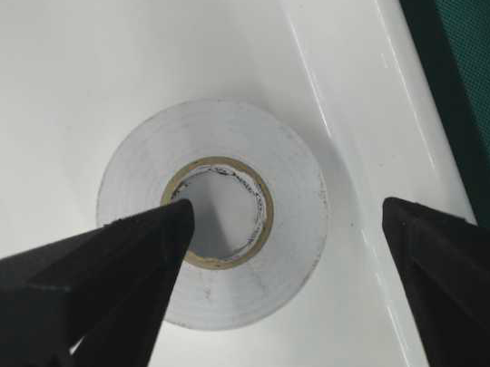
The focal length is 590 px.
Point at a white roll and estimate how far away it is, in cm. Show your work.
Pixel: (249, 175)
Edge pixels: (153, 116), (286, 301)
Apparent size = √((286 - 153)² + (301 - 116)²) = 228 px
Actual size ≈ 7.5 cm
Depth = focal length · actual size / apparent size = 590 · 7.5 / 228 = 19.4 cm
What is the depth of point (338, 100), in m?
0.223
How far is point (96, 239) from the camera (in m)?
0.113
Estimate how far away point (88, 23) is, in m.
0.213
